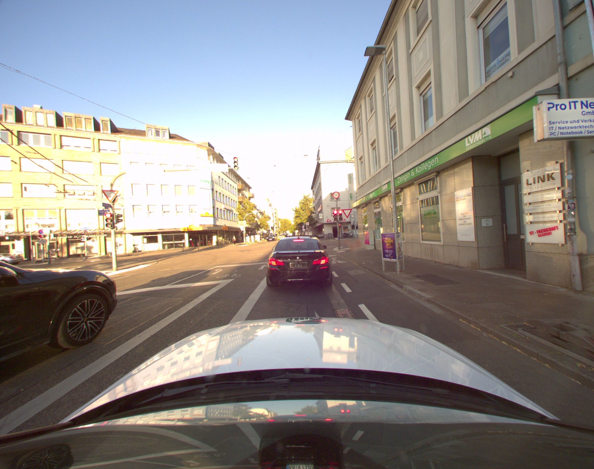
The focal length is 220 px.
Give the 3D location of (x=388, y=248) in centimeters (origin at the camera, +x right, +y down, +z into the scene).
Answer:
(281, 49, 712)

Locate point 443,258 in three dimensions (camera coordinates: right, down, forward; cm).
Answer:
(508, 90, 794)

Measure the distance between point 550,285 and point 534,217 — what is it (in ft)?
4.57

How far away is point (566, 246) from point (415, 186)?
19.1 ft

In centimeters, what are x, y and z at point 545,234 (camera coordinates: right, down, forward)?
(504, 3, 459)

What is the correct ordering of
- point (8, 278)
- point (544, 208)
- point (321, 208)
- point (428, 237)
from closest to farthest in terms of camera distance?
point (8, 278)
point (544, 208)
point (428, 237)
point (321, 208)

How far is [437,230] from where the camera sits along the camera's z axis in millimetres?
8230

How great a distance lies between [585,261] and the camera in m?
3.94

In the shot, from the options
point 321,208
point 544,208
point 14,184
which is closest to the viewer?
point 544,208

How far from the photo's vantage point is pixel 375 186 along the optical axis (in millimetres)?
14412

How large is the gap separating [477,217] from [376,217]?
8573 mm

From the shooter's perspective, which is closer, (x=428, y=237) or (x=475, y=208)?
(x=475, y=208)

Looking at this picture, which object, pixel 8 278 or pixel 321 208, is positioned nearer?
pixel 8 278

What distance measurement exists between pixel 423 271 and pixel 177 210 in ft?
117

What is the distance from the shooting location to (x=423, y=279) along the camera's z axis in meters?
5.88

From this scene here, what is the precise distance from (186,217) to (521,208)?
37097 mm

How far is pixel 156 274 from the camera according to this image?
33.2 ft

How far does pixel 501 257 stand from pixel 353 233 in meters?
40.7

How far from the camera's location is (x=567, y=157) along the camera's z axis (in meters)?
4.12

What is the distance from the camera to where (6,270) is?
2.47 m

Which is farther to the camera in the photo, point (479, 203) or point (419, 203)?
point (419, 203)

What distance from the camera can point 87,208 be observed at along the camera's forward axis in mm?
29567

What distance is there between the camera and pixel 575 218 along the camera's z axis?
411cm
